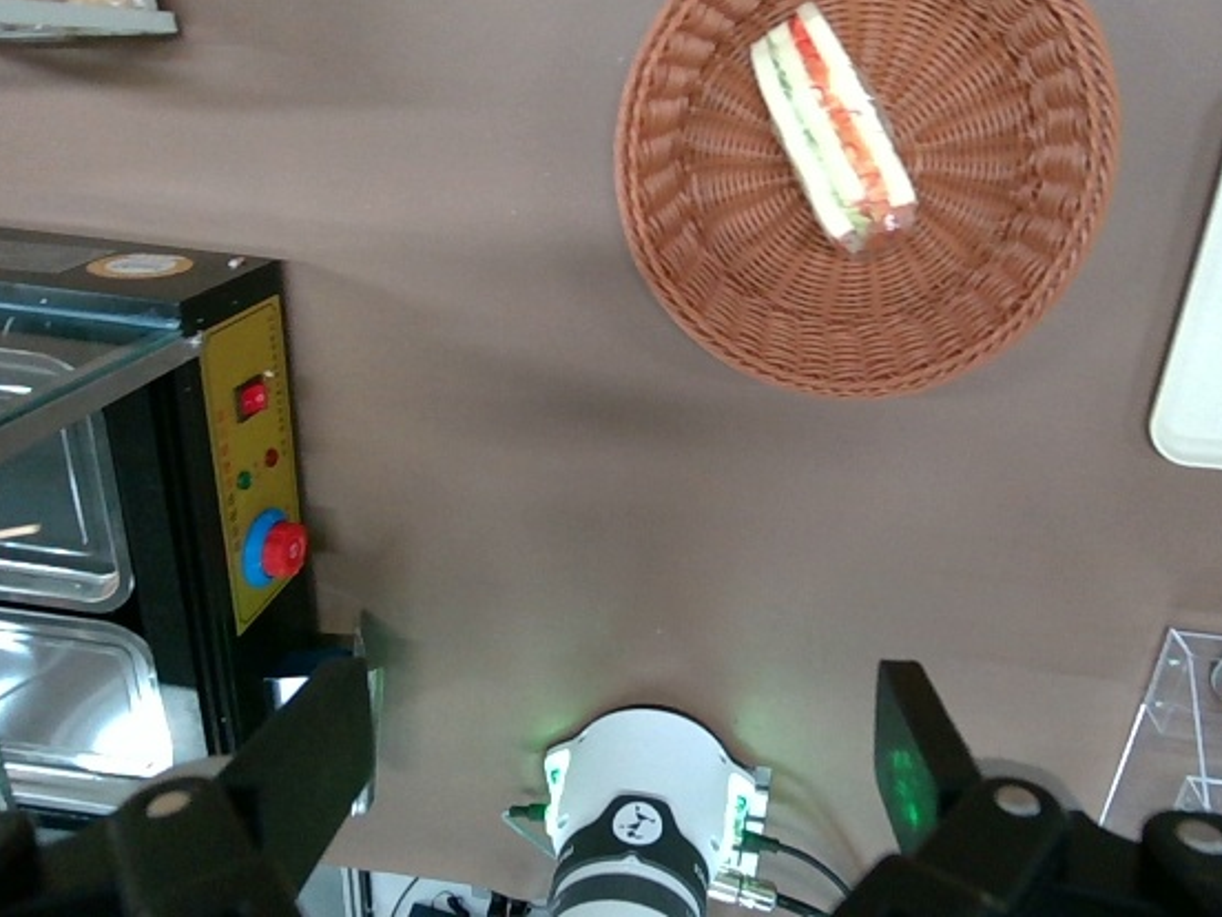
> For the sandwich at pixel (833, 131), is its width over 0.1 meters?
A) No B) Yes
A) No
> Give me the range from the camera to the round reddish-brown wicker basket at pixel (689, 231).
A) 0.569 meters B) 0.402 meters C) 0.806 meters
A) 0.569 meters
> Estimate the real-world distance between the yellow panel at pixel (246, 452) and the round reddish-brown wicker basket at pixel (689, 231).
A) 0.346 meters B) 0.670 meters
A) 0.346 meters
